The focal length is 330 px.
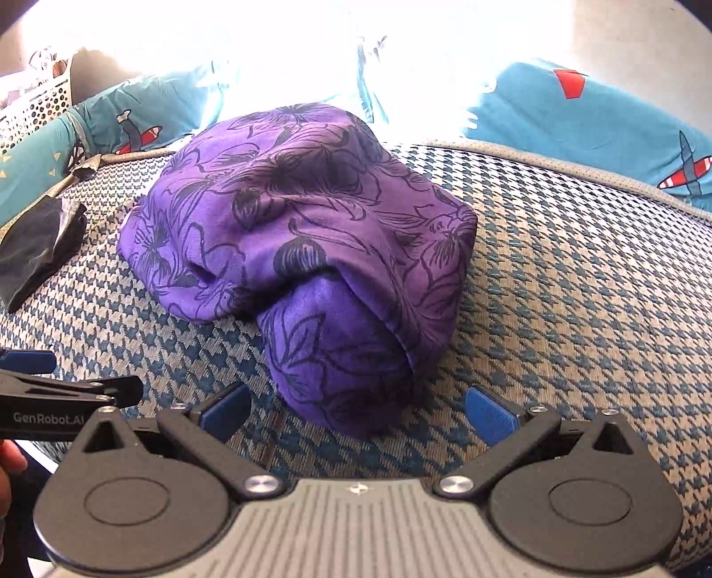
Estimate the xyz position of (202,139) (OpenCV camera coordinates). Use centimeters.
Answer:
(-16.6, -18.1, 29.3)

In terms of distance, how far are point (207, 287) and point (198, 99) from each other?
50.0 centimetres

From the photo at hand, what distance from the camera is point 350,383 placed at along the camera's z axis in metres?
0.167

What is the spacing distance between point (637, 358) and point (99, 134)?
101.9 centimetres

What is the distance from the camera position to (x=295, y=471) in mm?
173

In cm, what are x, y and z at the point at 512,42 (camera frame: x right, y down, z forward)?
(25.1, -43.1, 36.3)

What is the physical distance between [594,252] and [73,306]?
0.574 metres

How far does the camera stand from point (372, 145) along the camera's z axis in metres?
0.293

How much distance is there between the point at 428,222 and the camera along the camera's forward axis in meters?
0.253

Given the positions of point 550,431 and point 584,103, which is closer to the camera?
point 550,431

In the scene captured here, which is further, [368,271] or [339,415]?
[339,415]

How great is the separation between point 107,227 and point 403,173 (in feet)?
1.322

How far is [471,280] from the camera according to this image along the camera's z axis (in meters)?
0.275

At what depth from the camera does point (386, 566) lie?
1.46 inches

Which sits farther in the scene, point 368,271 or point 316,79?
point 316,79

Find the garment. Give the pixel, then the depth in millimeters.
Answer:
(303, 249), 149 millimeters

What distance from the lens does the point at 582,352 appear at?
8.55 inches

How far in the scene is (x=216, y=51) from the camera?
0.434 metres
